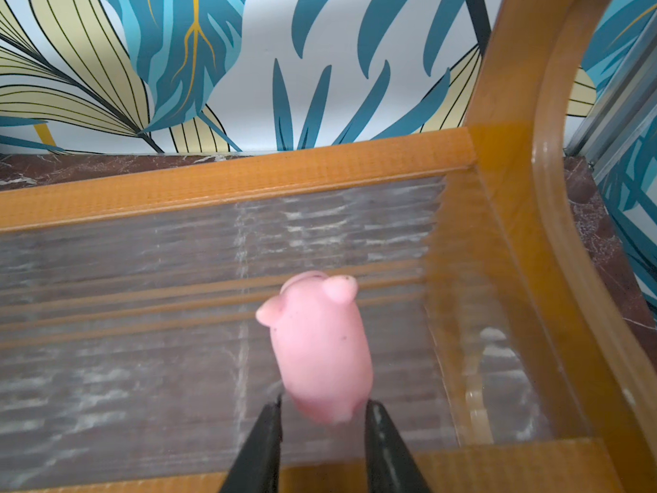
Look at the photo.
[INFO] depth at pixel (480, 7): 27.7 centimeters
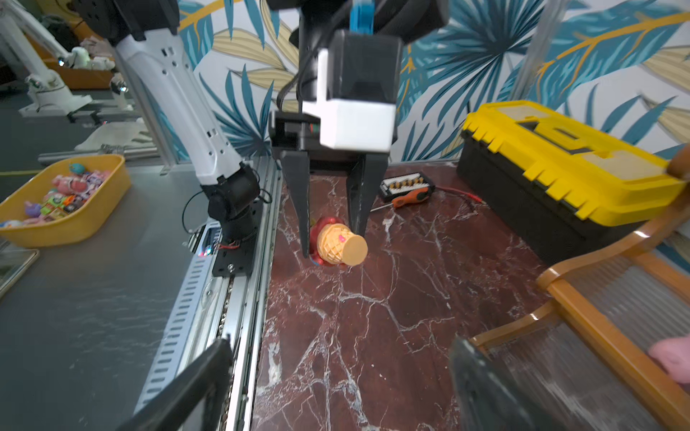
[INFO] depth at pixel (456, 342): 9.1 centimeters
